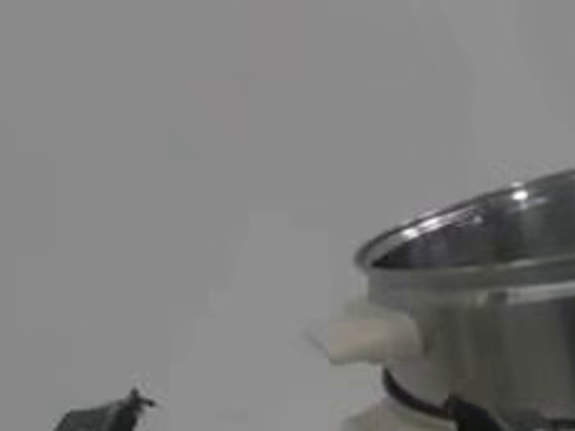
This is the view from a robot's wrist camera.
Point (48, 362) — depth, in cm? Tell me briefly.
Measured from the camera, point (48, 362) is 68.8 cm away.
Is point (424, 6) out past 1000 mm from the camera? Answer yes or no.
No.
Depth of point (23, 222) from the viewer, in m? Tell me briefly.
The camera sees point (23, 222) at a depth of 0.674 m.
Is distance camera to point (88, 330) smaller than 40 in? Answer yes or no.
Yes.
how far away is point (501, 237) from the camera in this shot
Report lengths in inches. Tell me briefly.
Relative to the camera, point (501, 237) sits at a depth of 21.5 in.
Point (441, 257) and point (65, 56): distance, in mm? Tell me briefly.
Between point (441, 257) and point (65, 56), the distance is 356 mm.
